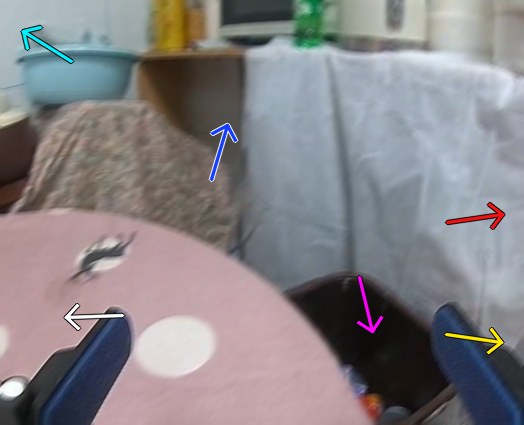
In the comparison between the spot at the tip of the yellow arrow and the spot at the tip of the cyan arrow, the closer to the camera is the spot at the tip of the yellow arrow.
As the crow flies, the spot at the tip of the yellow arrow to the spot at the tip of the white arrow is 55.9 cm.
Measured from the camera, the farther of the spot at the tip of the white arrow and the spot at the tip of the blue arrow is the spot at the tip of the blue arrow.
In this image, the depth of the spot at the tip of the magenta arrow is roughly 62.5 cm.
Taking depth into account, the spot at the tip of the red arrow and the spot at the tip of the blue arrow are 98.5 cm apart.
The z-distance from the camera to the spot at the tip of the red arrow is 44.0 cm.
